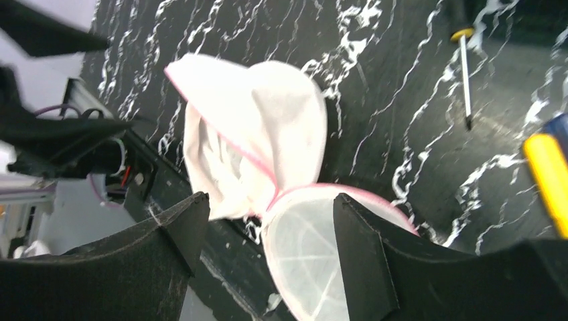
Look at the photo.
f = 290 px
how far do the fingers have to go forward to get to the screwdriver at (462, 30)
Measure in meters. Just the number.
0.136
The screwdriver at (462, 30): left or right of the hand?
right
